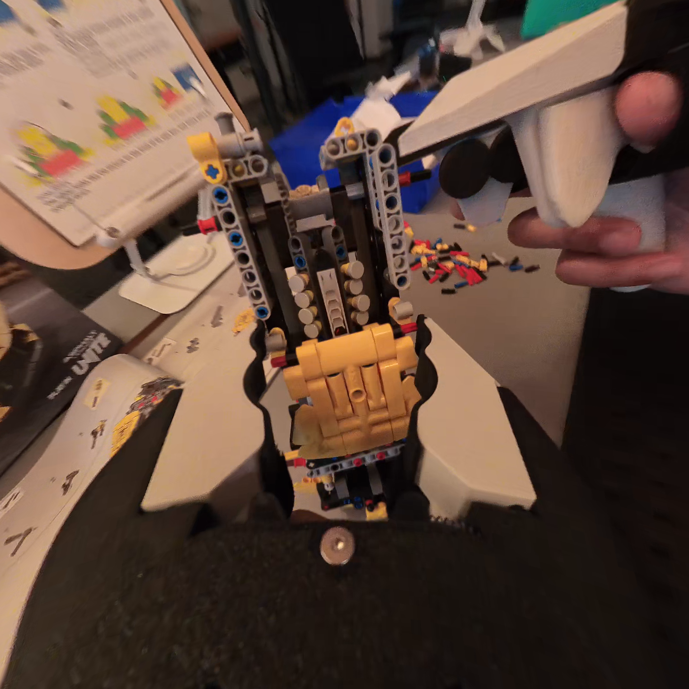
**When you look at this picture and think about how far things are from the camera, which would you say is nearer, the surface at (648, 127) or the surface at (110, 238)?**
The surface at (648, 127) is closer to the camera.

**Depth of the surface at (671, 446) minus depth of the surface at (328, 198)?**
The surface at (671, 446) is 8.4cm farther back.

**How far from the surface at (648, 127) is the surface at (515, 342)?**
I get 23.2cm.

